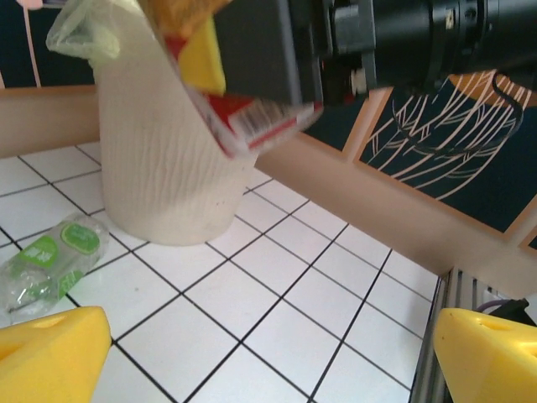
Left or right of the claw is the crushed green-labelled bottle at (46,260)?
left

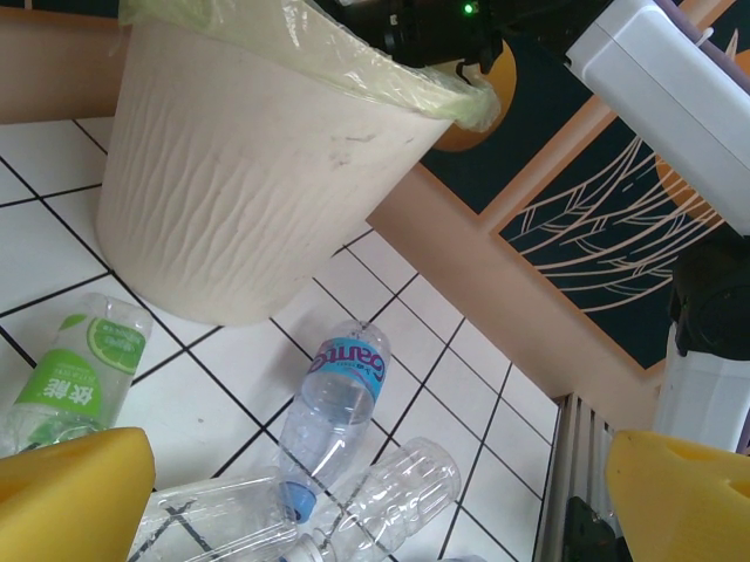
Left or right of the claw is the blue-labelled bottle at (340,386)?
left

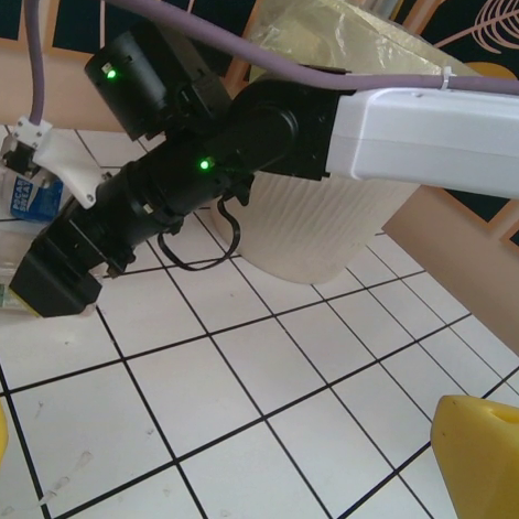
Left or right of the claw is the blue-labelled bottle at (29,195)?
left

